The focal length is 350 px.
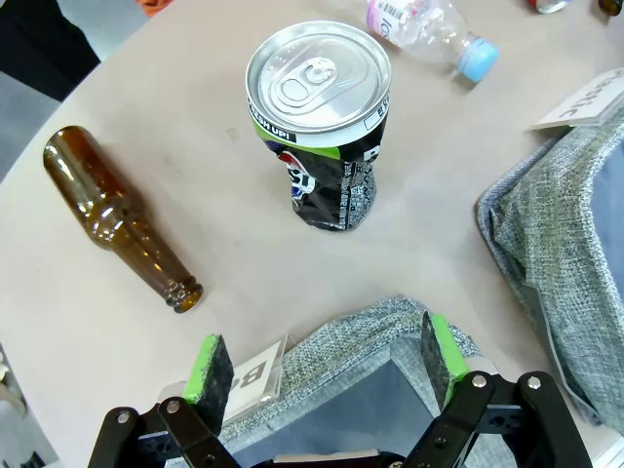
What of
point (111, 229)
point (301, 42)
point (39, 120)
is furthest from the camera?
point (39, 120)

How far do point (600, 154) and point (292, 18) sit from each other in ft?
0.85

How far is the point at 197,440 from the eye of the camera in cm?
7.6

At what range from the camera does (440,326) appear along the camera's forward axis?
12.1 cm

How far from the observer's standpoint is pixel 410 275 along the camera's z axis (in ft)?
0.77

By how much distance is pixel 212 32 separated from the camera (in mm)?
277

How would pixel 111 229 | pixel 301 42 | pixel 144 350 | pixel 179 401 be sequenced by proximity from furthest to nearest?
pixel 144 350 > pixel 111 229 > pixel 301 42 > pixel 179 401

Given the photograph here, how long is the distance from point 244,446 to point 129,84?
0.33 meters

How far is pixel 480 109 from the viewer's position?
23.5cm

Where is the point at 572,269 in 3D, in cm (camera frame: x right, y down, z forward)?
(12.0, 1.4, 13.1)

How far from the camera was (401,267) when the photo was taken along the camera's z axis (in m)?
0.23

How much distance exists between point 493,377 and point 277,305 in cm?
17.5

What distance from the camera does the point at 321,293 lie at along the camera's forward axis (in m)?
0.24

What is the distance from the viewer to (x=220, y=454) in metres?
0.07

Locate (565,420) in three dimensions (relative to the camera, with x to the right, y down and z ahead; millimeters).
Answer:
(65, 47, 65)

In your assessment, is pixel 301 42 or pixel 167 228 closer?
pixel 301 42

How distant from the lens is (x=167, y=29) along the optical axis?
28.6cm

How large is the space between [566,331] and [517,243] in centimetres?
6.3

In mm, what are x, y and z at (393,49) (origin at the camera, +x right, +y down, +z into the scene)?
(65, -151, 249)

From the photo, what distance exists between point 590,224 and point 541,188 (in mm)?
50

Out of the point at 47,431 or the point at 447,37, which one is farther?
the point at 47,431

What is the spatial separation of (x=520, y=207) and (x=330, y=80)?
13.6 centimetres

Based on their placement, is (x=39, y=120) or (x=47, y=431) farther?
(x=39, y=120)
